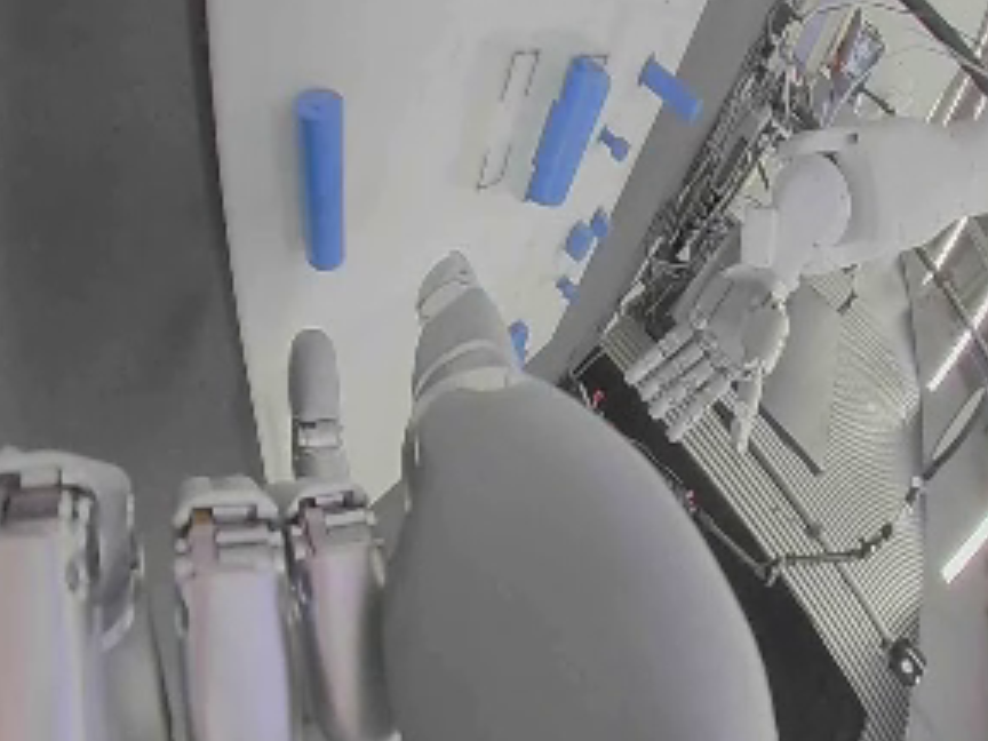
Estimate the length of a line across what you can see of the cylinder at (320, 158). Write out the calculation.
Actual size ~ 5.0 cm
Edge pixels: (317, 90), (325, 268)
Apparent size = sqrt((325 - 317)**2 + (268 - 90)**2) = 178 px
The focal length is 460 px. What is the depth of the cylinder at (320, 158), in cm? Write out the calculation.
Distance from the camera = focal length * actual size / apparent size = 460 * 5.0 / 178 = 12.9 cm
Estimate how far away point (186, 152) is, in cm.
10.9
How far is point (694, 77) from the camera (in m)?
0.371
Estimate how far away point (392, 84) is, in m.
0.141
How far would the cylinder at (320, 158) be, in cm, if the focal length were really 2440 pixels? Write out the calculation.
Distance from the camera = focal length * actual size / apparent size = 2440 * 5.0 / 178 = 68.5 cm
